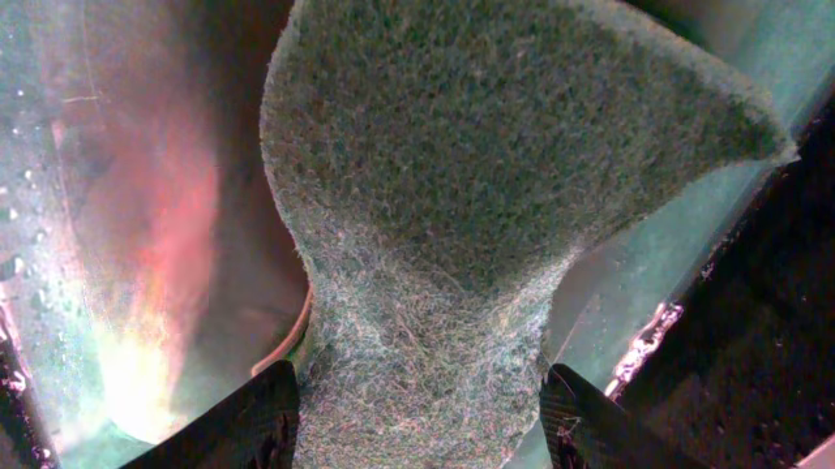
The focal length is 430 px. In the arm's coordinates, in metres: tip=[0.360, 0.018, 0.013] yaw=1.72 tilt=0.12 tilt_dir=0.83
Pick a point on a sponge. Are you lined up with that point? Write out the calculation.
Sponge: pixel (488, 128)
Going straight down, the gripper lands at: (412, 383)
Error right in the image ≈ 0.012 m
Error up in the image ≈ 0.058 m
Image right, in the arm's axes = (cos(yaw), sin(yaw)) = (cos(1.72), sin(1.72)) = (-0.149, 0.989)
Image up, in the arm's axes = (-sin(yaw), cos(yaw)) = (-0.989, -0.149)
Move = error right · image right + error up · image up = 0.012 · (-0.149, 0.989) + 0.058 · (-0.989, -0.149) = (-0.059, 0.003) m
Target = tip + move = (0.360, 0.018) + (-0.059, 0.003) = (0.301, 0.021) m
Distance to move = √((-0.059)² + 0.003²) = 0.059 m
Lined up (within 0.02 m)? 0.059 ≥ 0.02, so no
